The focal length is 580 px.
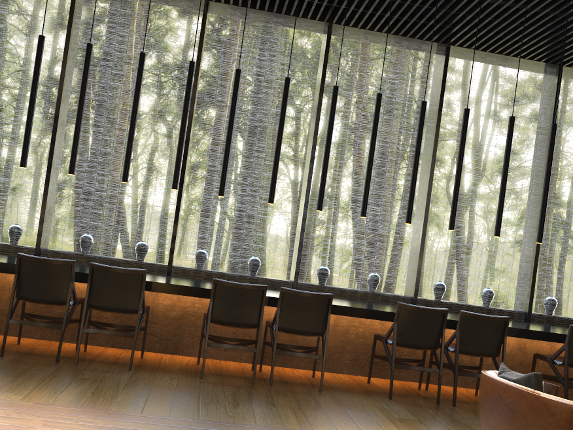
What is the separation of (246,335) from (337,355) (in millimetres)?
936

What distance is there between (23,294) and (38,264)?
0.98ft

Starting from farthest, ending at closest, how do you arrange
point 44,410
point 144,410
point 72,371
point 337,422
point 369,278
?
point 369,278 → point 72,371 → point 337,422 → point 144,410 → point 44,410

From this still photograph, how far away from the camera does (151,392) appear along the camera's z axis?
4.05 metres

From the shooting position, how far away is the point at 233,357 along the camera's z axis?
557cm

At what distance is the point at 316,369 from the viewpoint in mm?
5677

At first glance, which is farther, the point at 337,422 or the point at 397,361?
the point at 397,361

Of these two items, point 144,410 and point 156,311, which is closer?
point 144,410

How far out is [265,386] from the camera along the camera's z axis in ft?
15.5

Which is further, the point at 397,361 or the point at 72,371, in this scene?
the point at 397,361

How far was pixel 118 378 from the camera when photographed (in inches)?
170

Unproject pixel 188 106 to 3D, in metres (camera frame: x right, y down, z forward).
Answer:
(-0.96, -1.05, 5.65)

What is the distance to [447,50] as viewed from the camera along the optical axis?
7.30 meters

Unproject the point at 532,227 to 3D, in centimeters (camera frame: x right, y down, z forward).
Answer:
(315, 16, 750)

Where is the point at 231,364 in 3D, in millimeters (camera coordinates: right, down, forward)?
(-517, 1418, 5410)

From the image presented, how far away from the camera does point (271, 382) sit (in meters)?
4.76

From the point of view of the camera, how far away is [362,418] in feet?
13.6

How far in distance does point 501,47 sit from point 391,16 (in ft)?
4.78

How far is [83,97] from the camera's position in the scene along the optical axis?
552 centimetres

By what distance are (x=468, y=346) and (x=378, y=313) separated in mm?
843

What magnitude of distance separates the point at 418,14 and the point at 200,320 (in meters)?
4.08

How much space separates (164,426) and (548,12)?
18.4ft

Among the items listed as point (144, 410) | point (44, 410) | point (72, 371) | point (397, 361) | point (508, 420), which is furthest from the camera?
point (397, 361)
